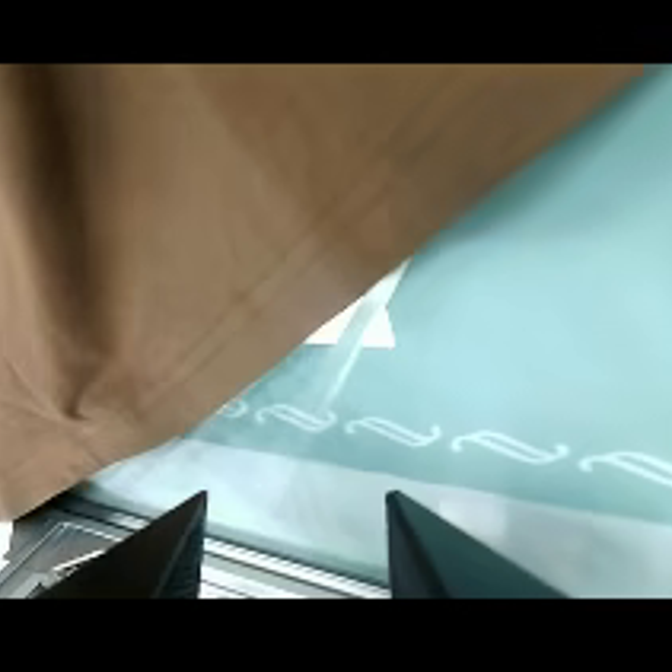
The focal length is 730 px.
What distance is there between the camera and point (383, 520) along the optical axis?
0.271 m

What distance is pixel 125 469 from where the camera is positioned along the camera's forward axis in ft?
1.149

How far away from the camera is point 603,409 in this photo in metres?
0.194

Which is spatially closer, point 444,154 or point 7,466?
point 444,154

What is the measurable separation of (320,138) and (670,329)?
94mm

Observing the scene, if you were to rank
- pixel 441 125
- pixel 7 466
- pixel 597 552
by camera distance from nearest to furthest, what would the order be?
pixel 441 125, pixel 597 552, pixel 7 466

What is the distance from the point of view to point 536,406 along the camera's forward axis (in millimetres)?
204

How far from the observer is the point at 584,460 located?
0.681ft

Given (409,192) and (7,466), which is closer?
(409,192)

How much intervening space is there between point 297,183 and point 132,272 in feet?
0.264

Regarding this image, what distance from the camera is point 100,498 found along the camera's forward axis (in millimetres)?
387

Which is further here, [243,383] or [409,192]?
[243,383]

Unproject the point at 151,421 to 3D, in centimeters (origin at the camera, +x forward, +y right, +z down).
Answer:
(29.5, -7.6, 3.5)

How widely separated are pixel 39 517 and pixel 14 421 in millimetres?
116

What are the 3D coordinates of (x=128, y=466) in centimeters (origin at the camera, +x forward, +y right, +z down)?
(34.7, -10.0, 6.3)

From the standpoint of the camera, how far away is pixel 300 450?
0.882 feet

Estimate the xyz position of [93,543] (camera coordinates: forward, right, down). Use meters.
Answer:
(0.388, -0.132, 0.113)

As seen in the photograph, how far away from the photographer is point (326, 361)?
9.20 inches

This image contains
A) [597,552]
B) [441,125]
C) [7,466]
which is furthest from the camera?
[7,466]

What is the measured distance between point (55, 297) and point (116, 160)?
0.057 meters

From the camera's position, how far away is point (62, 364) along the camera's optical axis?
268mm

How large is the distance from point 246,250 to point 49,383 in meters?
0.110

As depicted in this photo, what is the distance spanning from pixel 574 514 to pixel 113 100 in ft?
0.595
